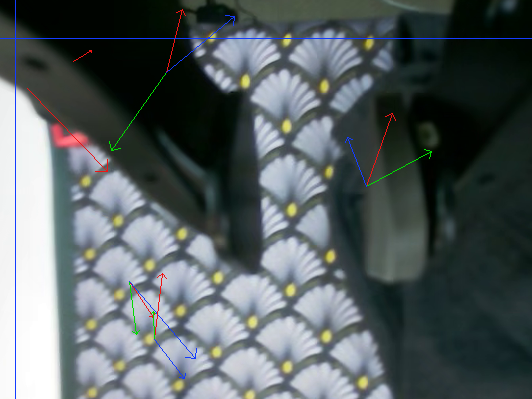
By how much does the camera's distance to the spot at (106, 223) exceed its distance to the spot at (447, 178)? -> The spot at (106, 223) is 16.1 centimeters farther back.
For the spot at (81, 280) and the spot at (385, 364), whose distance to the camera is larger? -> The spot at (81, 280) sits farther back.
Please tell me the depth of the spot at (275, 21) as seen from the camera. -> Looks like 20.5 centimeters.
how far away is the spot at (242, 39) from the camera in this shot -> Depth: 21.1 centimeters.
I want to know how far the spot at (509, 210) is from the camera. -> It's roughly 15.1 centimeters from the lens.
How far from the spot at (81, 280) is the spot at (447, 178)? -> My estimate is 22.2 centimeters.
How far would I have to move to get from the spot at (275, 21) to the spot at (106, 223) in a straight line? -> Just about 13.6 centimeters.
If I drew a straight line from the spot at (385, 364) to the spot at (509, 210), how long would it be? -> It's about 7.9 centimeters.
